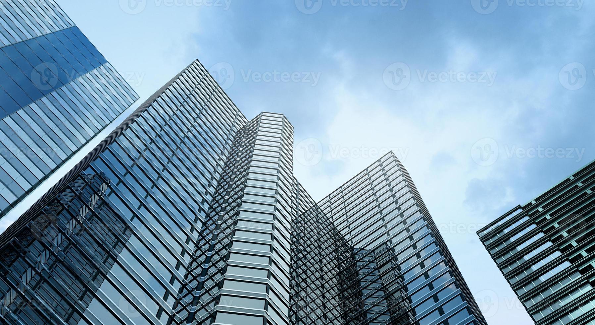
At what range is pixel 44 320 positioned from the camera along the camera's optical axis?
26.2 meters

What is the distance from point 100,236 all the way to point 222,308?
35.4ft

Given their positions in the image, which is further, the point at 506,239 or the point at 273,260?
the point at 506,239

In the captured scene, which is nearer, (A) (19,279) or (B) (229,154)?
(A) (19,279)

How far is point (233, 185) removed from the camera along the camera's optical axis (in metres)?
54.9

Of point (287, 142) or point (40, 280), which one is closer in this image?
point (40, 280)

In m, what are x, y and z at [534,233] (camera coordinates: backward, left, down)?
(-60.53, -32.28, 9.70)

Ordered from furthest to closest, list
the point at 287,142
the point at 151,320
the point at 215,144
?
the point at 287,142
the point at 215,144
the point at 151,320

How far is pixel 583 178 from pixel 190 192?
179 feet

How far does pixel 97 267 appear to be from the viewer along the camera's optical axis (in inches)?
1233

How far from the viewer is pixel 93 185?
35.7 meters

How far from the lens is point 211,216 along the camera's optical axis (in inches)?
1854

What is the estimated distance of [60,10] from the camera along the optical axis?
75938 millimetres

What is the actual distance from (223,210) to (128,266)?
1589cm

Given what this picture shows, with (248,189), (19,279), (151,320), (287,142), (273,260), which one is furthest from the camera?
(287,142)

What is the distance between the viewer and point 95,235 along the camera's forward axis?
32.7 m

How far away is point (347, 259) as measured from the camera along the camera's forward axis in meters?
60.4

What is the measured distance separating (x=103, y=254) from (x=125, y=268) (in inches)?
84.8

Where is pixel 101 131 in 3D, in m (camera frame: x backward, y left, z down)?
(-61.44, 27.10, -4.27)

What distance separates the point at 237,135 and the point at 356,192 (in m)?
22.6

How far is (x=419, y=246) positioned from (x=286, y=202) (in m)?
16.8

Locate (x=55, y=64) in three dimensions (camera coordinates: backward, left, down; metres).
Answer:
(-58.16, 31.62, -12.83)

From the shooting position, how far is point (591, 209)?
5803 centimetres
